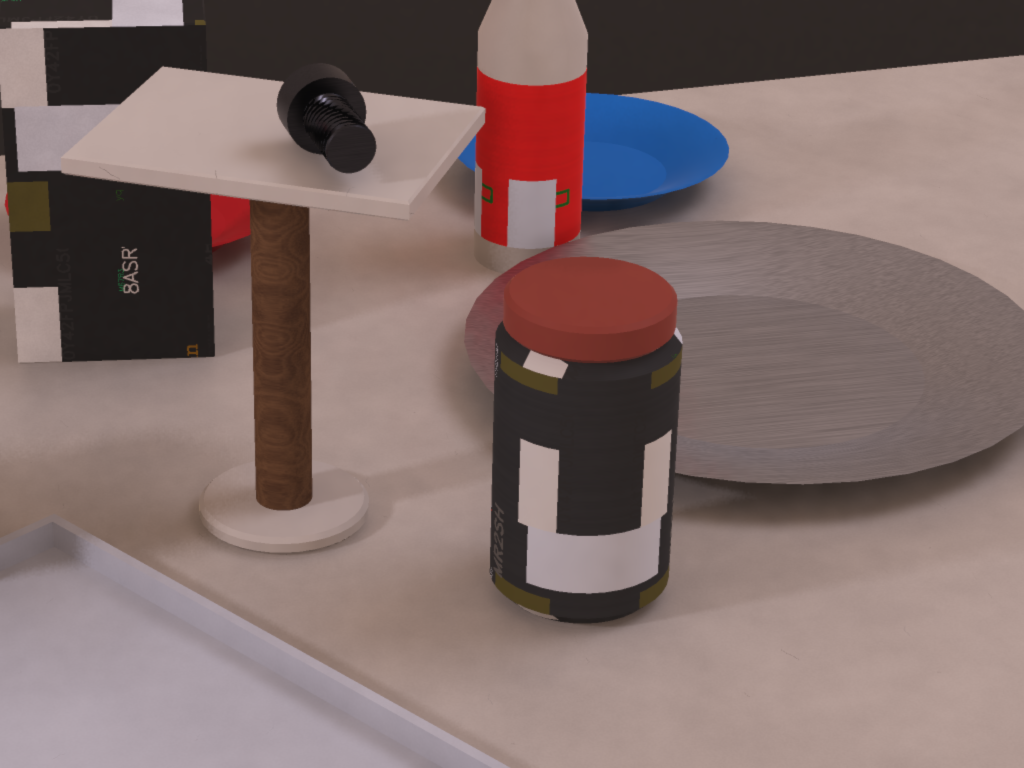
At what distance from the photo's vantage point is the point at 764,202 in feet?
4.75

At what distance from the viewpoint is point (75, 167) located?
3.414 feet

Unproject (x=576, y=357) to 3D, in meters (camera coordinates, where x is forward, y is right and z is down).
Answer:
(1.019, 0.024, -0.010)

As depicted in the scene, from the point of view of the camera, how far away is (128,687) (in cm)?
102.3

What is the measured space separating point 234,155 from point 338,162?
0.05m

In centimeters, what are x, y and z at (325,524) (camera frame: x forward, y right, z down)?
(112.3, -7.6, 5.7)

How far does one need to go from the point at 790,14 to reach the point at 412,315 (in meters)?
2.49

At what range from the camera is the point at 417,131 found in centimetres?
107.0

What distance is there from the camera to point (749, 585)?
1104 millimetres

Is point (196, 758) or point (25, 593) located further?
point (25, 593)

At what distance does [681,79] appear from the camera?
3.50m

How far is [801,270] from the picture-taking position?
1348 millimetres

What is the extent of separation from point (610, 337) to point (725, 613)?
0.14 meters

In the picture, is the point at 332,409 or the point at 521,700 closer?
the point at 521,700

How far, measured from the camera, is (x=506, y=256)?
4.447 ft

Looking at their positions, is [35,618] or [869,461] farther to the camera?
[869,461]

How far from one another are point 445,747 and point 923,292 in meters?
0.45
